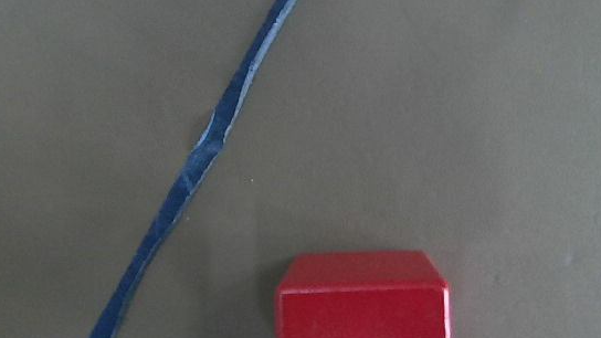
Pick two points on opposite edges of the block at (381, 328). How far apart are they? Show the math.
True size ≈ 5.0 cm
Endpoints: (276, 332), (449, 327)
Apparent size = √((449 − 276)² + (332 − 327)²) = 173 px
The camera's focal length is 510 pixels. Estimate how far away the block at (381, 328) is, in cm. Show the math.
Distance from the camera = focal length × true size ÷ apparent size = 510 × 5.0 ÷ 173 = 14.7 cm
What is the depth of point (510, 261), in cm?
19.7
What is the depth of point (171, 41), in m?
0.203
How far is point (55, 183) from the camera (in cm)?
20.2
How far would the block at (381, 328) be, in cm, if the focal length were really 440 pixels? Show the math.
Distance from the camera = focal length × true size ÷ apparent size = 440 × 5.0 ÷ 173 = 12.7 cm
